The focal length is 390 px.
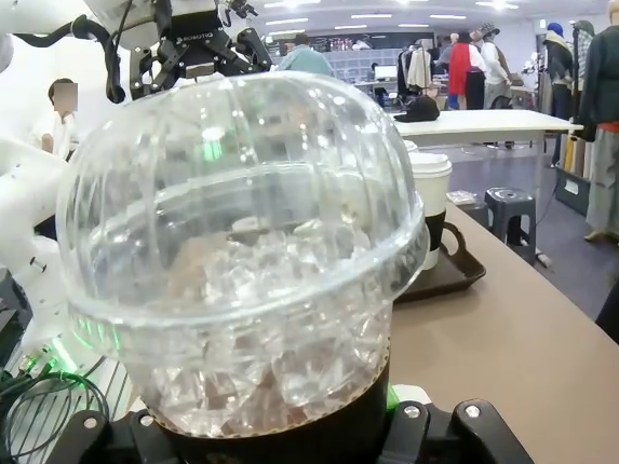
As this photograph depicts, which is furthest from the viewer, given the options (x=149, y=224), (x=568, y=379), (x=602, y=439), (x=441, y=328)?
(x=441, y=328)

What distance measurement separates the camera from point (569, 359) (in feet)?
1.126

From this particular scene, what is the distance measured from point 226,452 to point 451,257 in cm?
58.5

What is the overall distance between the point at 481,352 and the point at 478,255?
0.234 m

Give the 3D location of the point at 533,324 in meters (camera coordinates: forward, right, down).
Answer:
(0.417, 0.271, 0.111)

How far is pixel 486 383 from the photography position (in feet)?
1.182

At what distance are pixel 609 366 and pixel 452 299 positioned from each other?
0.242 meters

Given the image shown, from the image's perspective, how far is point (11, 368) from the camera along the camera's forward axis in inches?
23.02

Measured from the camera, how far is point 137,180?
0.080m

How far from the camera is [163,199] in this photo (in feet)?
0.263

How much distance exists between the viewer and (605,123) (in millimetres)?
1663

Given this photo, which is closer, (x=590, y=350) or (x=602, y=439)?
(x=602, y=439)

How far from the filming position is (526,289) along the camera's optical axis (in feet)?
1.581

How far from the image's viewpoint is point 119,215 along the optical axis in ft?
0.262

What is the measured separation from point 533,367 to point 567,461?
0.423 ft

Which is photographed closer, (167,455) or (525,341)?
(167,455)

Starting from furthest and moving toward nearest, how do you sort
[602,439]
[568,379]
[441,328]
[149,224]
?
1. [441,328]
2. [568,379]
3. [602,439]
4. [149,224]

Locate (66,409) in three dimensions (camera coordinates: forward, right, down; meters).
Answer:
(0.480, -0.374, 0.269)

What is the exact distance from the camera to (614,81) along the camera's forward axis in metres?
1.521

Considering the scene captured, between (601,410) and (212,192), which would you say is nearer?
(212,192)

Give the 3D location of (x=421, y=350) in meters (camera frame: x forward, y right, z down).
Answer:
(0.441, 0.133, 0.140)

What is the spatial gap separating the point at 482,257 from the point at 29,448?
0.763 m

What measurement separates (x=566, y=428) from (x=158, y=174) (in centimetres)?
37.6
